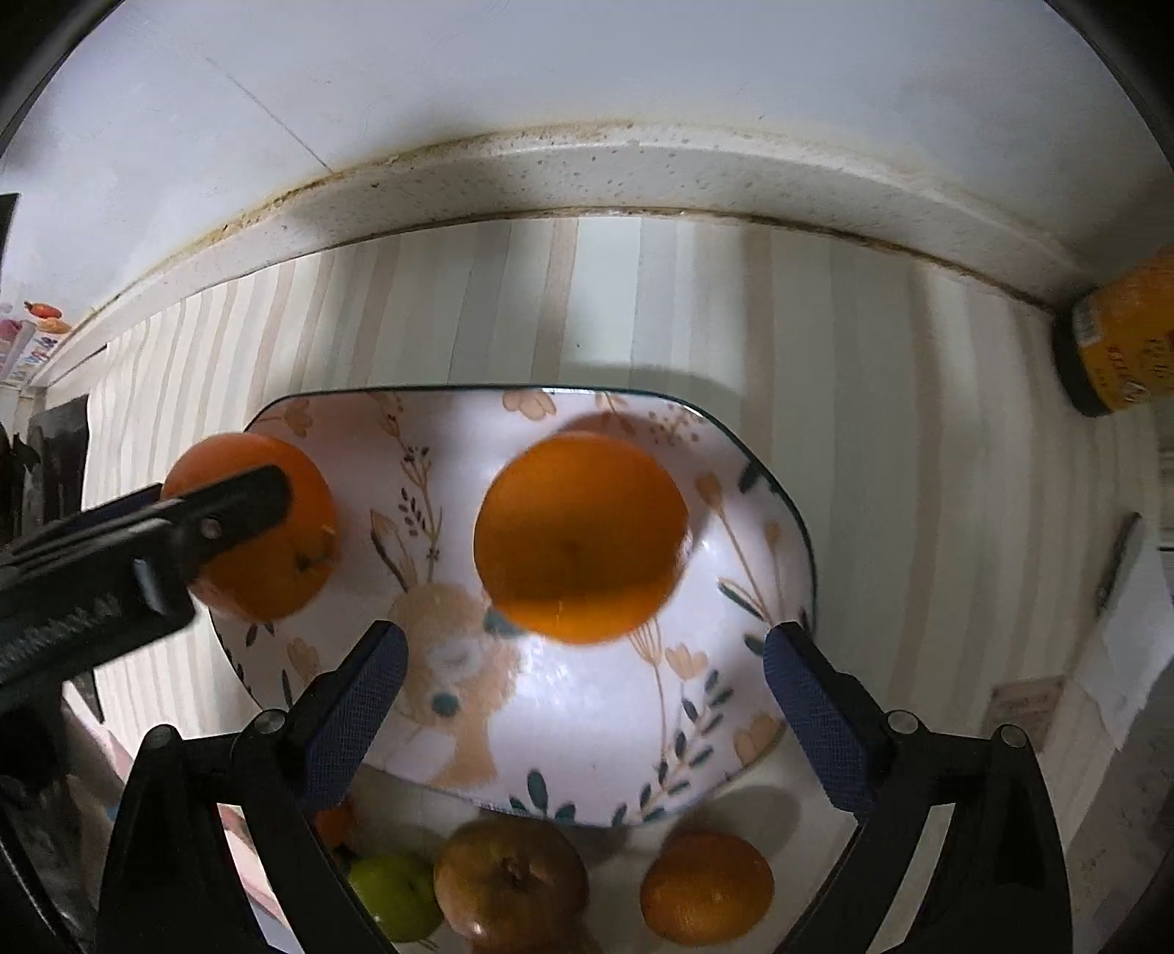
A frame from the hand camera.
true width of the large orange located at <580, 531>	5.8 centimeters.
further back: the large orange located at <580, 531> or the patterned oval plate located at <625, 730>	The patterned oval plate.
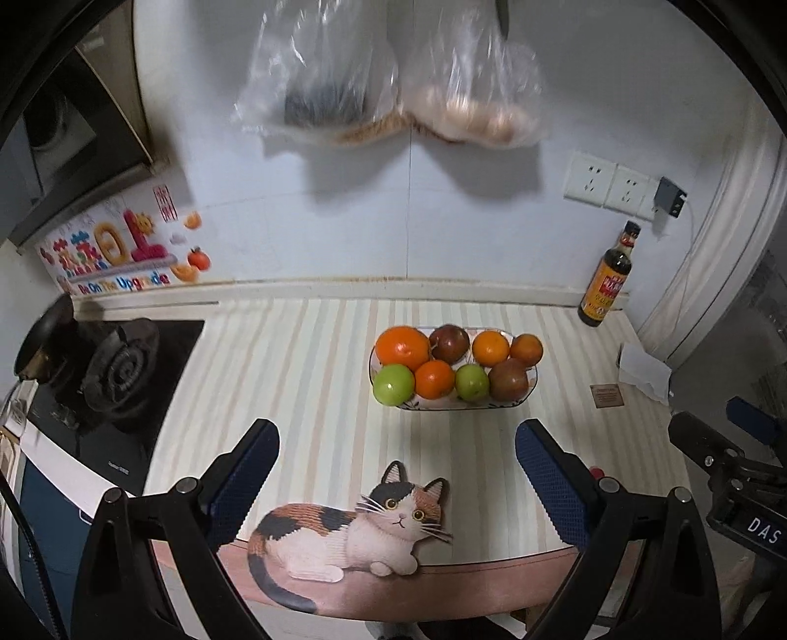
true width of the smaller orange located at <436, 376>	5.6 centimeters.
